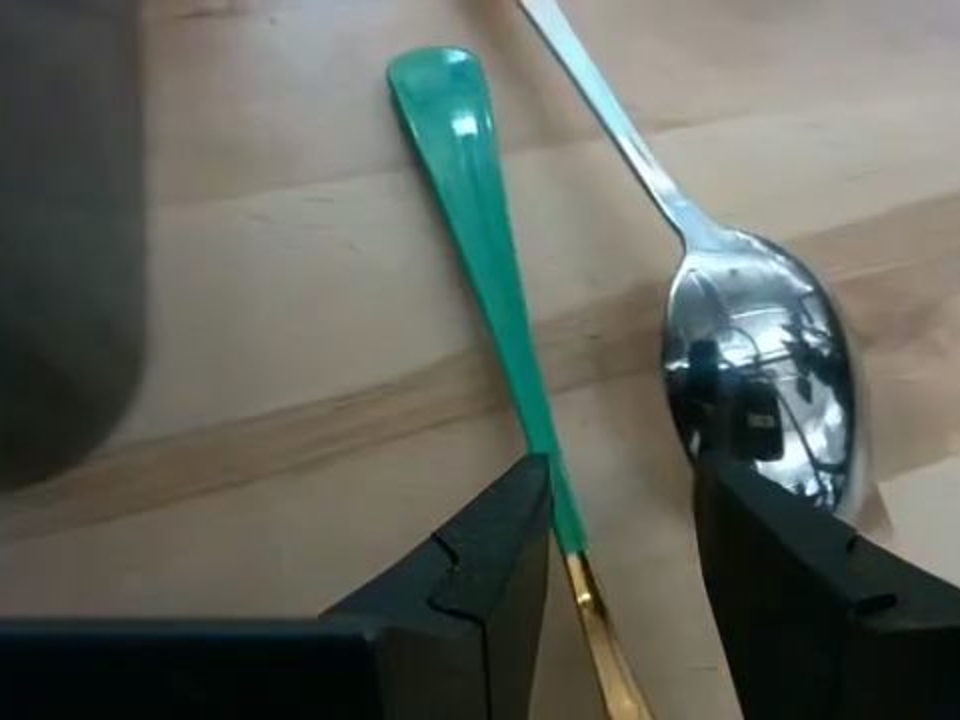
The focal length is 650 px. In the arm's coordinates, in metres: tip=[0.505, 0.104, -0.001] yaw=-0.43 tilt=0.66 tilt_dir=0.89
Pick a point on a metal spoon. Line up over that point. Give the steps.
Metal spoon: pixel (761, 381)
Spot straight below the gripper: (603, 488)
Error right in the image ~ 0.024 m
Error up in the image ~ 0.017 m
Image right, in the arm's axes = (cos(yaw), sin(yaw)) = (cos(-0.43), sin(-0.43)) = (0.909, -0.417)
Image up, in the arm's axes = (-sin(yaw), cos(yaw)) = (0.417, 0.909)
Move = error right * image right + error up * image up = 0.024 * (0.909, -0.417) + 0.017 * (0.417, 0.909) = (0.029, 0.005) m
New position = tip + move = (0.505, 0.104) + (0.029, 0.005) = (0.534, 0.109) m
Length of the move = sqrt(0.029**2 + 0.005**2) = 0.029 m
Lined up before the move (within 0.02 m)? 0.029 >= 0.02, so no
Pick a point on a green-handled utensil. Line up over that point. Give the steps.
Green-handled utensil: pixel (485, 261)
Spot straight below the gripper: (603, 488)
Error right in the image ~ -0.024 m
Error up in the image ~ 0.042 m
Image right, in the arm's axes = (cos(yaw), sin(yaw)) = (cos(-0.43), sin(-0.43)) = (0.909, -0.417)
Image up, in the arm's axes = (-sin(yaw), cos(yaw)) = (0.417, 0.909)
Move = error right * image right + error up * image up = -0.024 * (0.909, -0.417) + 0.042 * (0.417, 0.909) = (-0.004, 0.048) m
New position = tip + move = (0.505, 0.104) + (-0.004, 0.048) = (0.501, 0.152) m
Length of the move = sqrt((-0.004)**2 + 0.048**2) = 0.048 m
Lined up before the move (within 0.02 m)? 0.048 >= 0.02, so no
